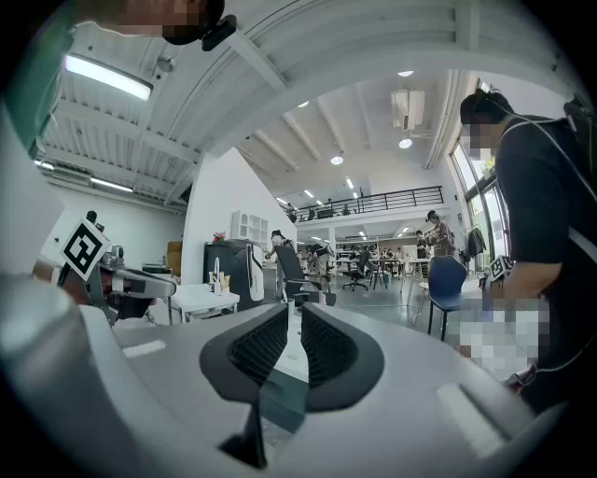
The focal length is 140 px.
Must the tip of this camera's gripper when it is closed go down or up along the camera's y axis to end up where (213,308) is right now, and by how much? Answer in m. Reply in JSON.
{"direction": "down", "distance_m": 0.518}

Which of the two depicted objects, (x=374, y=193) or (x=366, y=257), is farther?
(x=374, y=193)

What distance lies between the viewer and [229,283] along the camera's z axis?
1.509 metres

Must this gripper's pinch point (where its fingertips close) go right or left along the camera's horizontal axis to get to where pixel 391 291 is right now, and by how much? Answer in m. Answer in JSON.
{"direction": "right", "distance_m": 2.018}

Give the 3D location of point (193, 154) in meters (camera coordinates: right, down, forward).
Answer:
(-1.716, -1.326, 1.845)

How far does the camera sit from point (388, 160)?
514.2 centimetres

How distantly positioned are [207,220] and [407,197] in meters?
6.478

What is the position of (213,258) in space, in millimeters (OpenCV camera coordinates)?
(-1045, 297, 1596)

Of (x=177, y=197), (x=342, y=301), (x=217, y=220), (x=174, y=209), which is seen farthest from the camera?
(x=174, y=209)

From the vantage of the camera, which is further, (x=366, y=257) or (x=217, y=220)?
(x=366, y=257)

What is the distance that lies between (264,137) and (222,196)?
3.812 meters

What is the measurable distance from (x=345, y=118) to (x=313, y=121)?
1192mm

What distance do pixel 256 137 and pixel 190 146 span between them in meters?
4.115

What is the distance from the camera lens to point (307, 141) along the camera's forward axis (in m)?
5.282

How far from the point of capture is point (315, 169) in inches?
270.54

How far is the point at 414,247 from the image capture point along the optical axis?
203.7 cm

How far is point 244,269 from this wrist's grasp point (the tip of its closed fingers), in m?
1.712

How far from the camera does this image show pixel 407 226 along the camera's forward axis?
5.362 metres

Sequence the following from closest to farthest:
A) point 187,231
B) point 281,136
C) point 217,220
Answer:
point 187,231 → point 217,220 → point 281,136

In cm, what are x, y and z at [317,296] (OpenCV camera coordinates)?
(21.5, 64.7, 139.0)

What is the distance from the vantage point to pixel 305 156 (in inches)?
248.35

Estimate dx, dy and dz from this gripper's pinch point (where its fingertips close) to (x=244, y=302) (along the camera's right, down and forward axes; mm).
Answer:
(-629, 774, 1462)

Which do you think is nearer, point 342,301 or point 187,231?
point 187,231

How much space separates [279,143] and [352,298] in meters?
6.294

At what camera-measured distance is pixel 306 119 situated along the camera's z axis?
4.439 m

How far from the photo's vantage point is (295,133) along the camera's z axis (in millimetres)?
5024

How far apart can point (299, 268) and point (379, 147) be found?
21.301 ft
